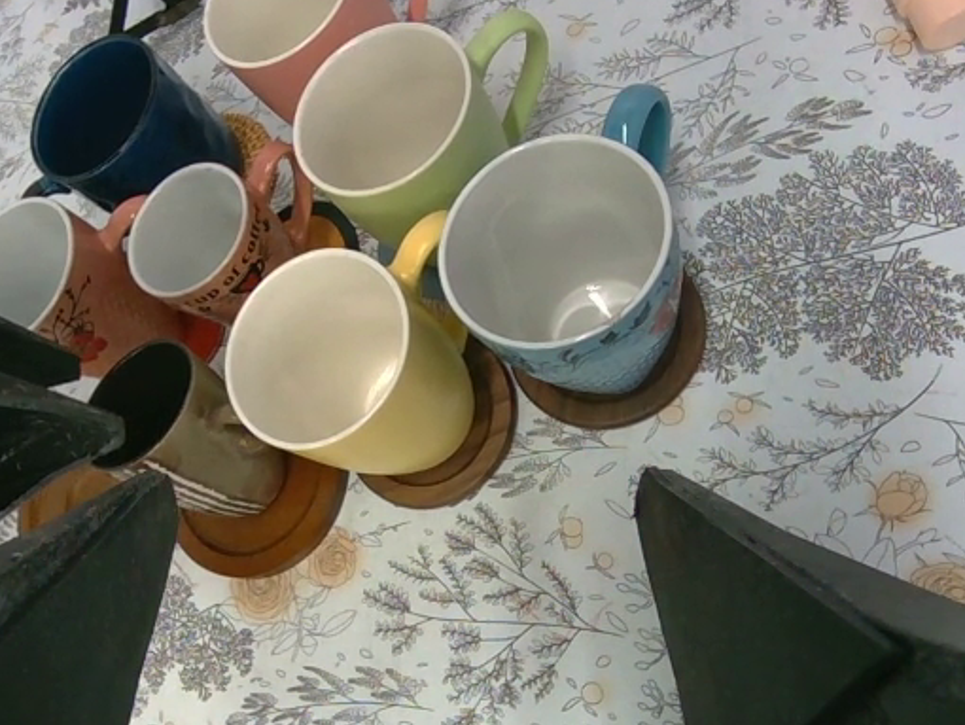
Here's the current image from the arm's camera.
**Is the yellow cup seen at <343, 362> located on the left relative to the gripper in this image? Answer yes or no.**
Yes.

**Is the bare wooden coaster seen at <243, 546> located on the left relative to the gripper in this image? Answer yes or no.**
Yes.

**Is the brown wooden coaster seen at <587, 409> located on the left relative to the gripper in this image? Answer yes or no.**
No.

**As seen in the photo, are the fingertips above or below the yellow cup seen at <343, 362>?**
Below.

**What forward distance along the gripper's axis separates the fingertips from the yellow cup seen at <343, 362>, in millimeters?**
172 millimeters.

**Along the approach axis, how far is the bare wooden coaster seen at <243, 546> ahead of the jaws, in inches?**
4.9 inches.

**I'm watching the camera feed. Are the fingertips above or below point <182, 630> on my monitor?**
Above.

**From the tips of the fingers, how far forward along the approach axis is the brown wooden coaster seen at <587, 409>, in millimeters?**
147 millimeters.

